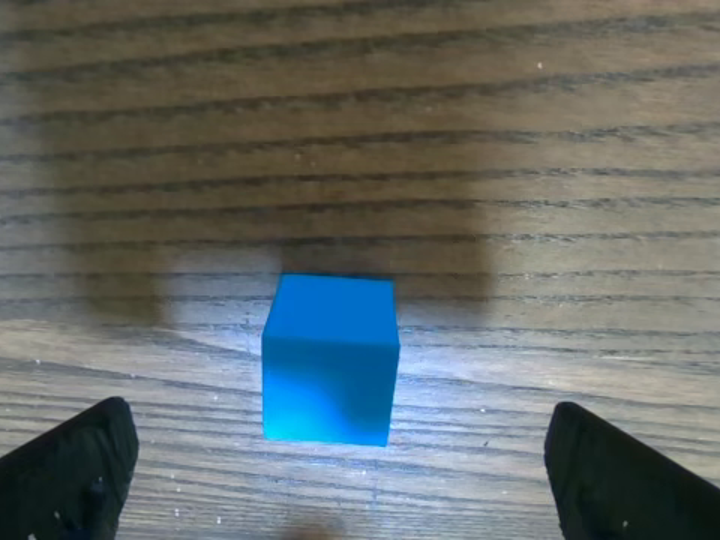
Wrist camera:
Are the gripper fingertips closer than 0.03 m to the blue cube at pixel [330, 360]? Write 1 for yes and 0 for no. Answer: 1
